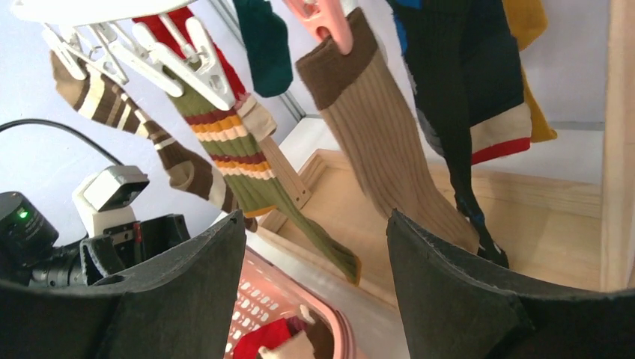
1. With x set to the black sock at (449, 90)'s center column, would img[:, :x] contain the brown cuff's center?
Yes.
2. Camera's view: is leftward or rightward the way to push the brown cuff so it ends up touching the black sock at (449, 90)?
Rightward.
